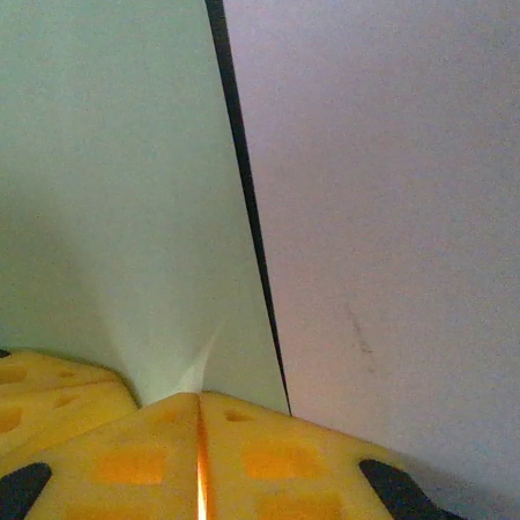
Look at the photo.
Question: How far is it, along the gripper's heading, from the fingertips to the light green paper located at column 61, row 86?
Answer: 27 mm

Question: Measure the sideways offset of the light green paper located at column 61, row 86 from the jaws.
Answer: left by 28 mm

Question: Gripper-frame vertical error to the light green paper located at column 61, row 86?
Answer: up by 61 mm

